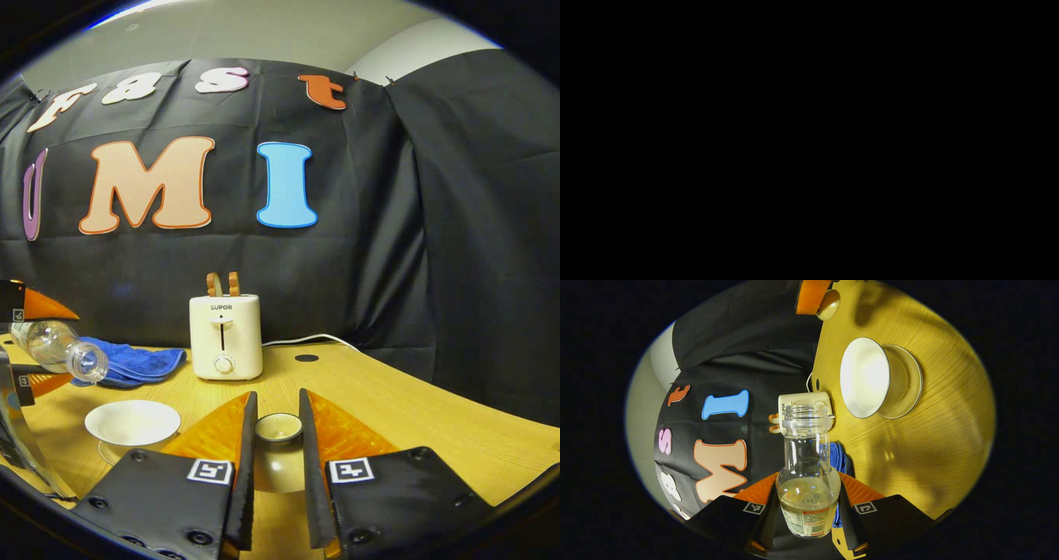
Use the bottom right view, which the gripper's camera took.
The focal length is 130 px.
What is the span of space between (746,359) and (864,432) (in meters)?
0.819

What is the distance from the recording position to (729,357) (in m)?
0.601

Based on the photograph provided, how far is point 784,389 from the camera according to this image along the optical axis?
0.604 meters

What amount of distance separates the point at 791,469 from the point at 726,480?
0.465m

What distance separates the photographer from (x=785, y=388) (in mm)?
609

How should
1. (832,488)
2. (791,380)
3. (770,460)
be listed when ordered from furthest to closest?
1. (791,380)
2. (770,460)
3. (832,488)

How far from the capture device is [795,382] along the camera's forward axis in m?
0.644

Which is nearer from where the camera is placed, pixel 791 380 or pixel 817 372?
pixel 817 372

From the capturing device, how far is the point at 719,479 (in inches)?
14.04

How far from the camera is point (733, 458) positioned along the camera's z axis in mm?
409

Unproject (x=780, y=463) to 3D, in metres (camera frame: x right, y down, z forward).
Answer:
(-0.110, 0.179, 0.453)

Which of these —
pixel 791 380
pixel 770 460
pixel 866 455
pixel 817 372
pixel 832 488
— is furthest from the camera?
pixel 791 380

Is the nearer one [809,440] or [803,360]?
[809,440]

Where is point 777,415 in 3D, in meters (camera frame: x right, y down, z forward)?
(-0.103, -0.027, 0.393)

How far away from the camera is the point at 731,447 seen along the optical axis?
424mm

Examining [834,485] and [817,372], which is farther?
[817,372]

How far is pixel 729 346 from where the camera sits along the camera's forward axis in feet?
1.646

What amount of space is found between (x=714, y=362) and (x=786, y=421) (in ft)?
3.078

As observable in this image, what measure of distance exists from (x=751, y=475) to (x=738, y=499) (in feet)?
1.359

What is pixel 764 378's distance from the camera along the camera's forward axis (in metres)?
0.610

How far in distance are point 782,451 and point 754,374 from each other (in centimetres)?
50.1

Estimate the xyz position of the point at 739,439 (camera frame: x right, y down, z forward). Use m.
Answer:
(-0.284, 0.080, 0.448)

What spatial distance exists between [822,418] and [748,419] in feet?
1.586
